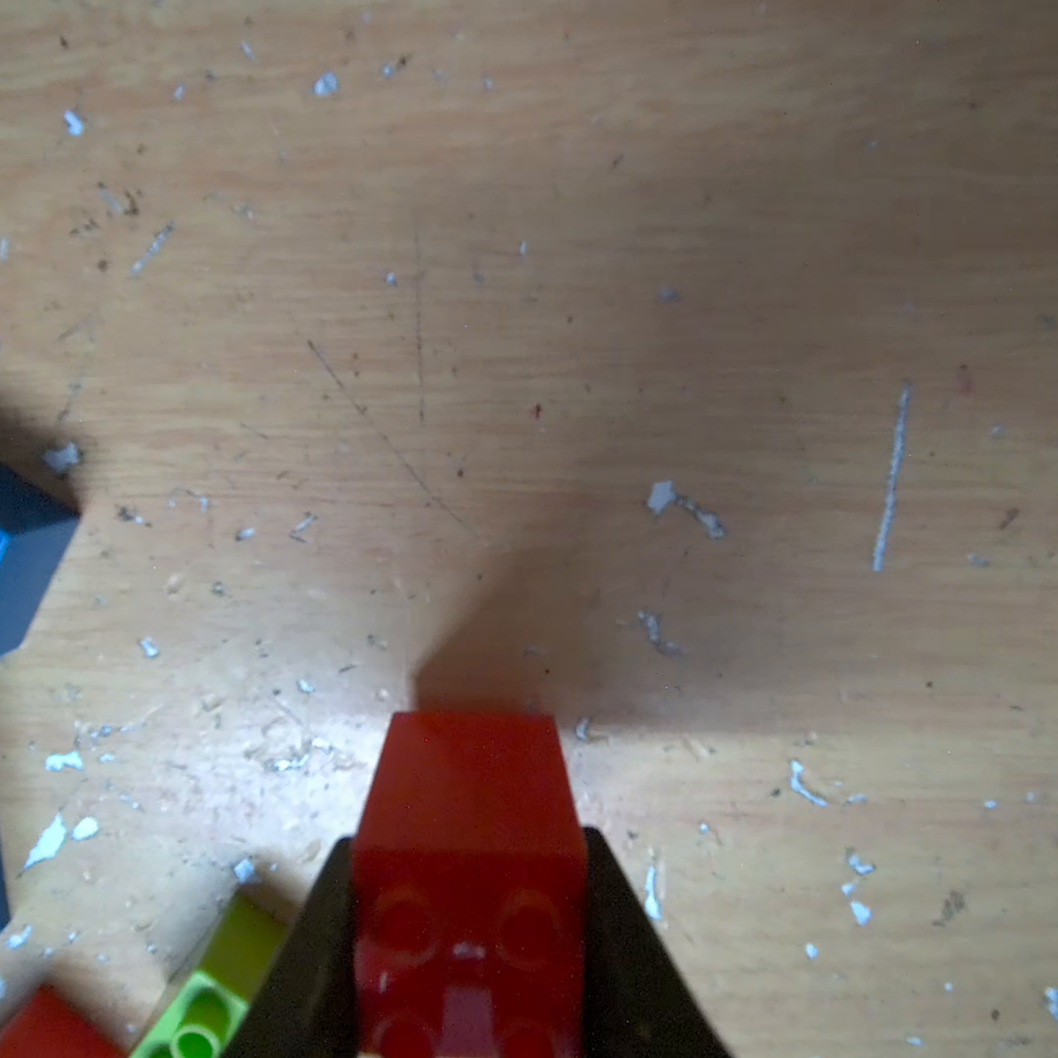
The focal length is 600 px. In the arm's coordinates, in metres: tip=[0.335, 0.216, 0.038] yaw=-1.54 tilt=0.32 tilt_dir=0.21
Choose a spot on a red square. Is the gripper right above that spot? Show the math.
Red square: pixel (469, 844)
Where the gripper would land: (450, 868)
Gap right in the image ≈ 0.003 m
Gap up in the image ≈ 0.016 m
Image right, in the arm's axes = (cos(yaw), sin(yaw)) = (cos(-1.54), sin(-1.54)) = (0.031, -1.000)
Image up, in the arm's axes = (-sin(yaw), cos(yaw)) = (1.000, 0.031)
Move = gap right * image right + gap up * image up = 0.003 * (0.031, -1.000) + 0.016 * (1.000, 0.031) = (0.016, -0.003) m
Target = tip + move = (0.335, 0.216) + (0.016, -0.003) = (0.351, 0.213) m
Distance to move = sqrt(0.016^2 + (-0.003)^2) = 0.016 m
Lined up (within 0.02 m)? 0.016 < 0.02, so yes
